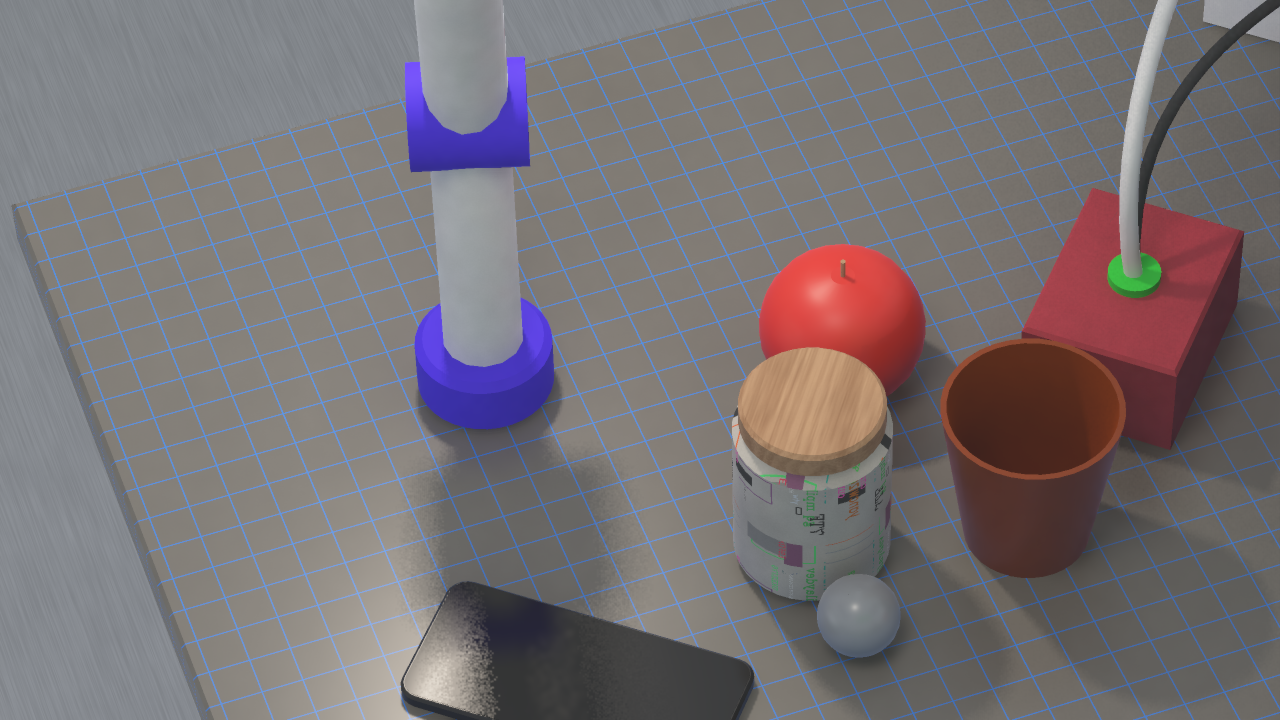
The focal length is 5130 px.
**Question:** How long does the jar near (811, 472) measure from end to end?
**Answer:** It comes to about 0.4 ft.

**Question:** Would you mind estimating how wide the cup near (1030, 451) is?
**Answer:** Looks like 0.3 ft.

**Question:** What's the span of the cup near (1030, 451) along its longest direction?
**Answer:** My estimate is 0.4 ft.

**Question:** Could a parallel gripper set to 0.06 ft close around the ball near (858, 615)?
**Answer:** no

